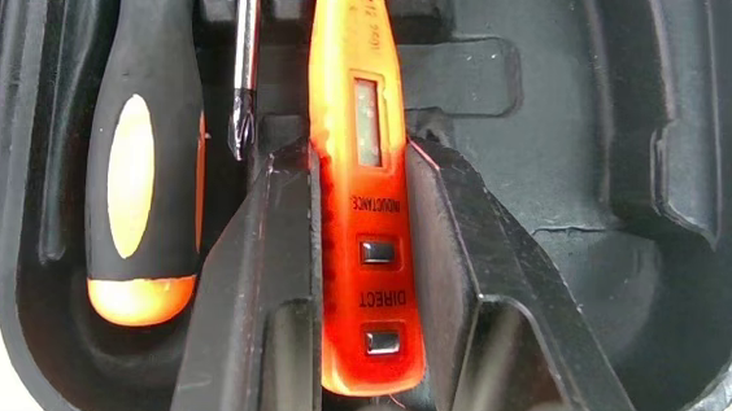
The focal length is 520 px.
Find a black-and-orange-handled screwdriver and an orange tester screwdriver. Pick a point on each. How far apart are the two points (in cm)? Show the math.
Black-and-orange-handled screwdriver: at (144, 193), depth ~ 10.3 cm
Orange tester screwdriver: at (366, 166), depth ~ 9.1 cm
Offset across the image ~ 4.3 cm
Depth offset = 10.3 - 9.1 = 1.2 cm
Distance = sqrt(offset across the image**2 + depth offset**2) = sqrt(4.3**2 + 1.2**2) = 4.5 cm
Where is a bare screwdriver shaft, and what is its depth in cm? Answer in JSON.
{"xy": [244, 11], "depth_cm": 11.4}
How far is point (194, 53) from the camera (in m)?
0.117
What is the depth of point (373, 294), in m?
0.084
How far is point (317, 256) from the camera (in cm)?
6.6
